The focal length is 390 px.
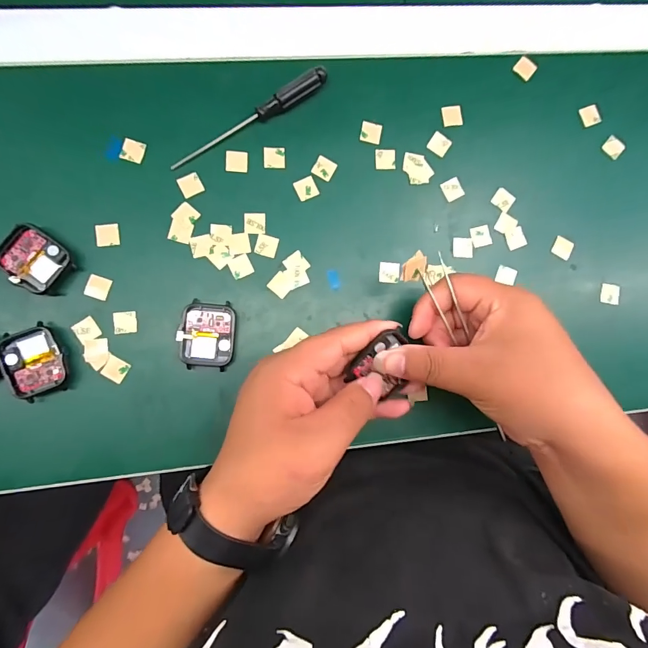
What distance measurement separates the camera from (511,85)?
0.318 metres

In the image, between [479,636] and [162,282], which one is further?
[162,282]

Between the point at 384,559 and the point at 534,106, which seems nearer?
the point at 384,559

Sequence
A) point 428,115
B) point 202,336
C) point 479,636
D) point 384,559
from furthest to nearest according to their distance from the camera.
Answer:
point 428,115 > point 202,336 > point 384,559 > point 479,636

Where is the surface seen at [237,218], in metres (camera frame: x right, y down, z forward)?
(-0.064, -0.078, 0.291)

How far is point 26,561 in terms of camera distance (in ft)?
1.554

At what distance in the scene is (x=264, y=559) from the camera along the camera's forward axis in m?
0.236

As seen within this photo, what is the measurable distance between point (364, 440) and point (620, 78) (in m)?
0.366

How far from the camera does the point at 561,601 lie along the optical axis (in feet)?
0.697

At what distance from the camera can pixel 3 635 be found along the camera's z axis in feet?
1.494

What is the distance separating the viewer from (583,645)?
0.189 m

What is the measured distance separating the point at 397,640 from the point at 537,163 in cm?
34.4

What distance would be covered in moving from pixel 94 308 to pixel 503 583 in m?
0.313

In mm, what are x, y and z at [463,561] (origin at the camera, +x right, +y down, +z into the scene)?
(84, 142, 235)

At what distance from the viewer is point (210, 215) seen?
28.9 centimetres

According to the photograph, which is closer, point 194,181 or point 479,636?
point 479,636

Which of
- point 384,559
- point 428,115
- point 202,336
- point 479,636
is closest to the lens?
point 479,636

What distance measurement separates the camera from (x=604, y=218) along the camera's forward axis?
322mm

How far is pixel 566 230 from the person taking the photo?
317 millimetres

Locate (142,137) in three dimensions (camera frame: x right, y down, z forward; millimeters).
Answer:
(-134, -137, 289)

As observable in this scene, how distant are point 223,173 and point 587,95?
0.305 metres

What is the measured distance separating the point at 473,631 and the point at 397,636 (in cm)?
4.0

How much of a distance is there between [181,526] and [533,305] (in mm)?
240
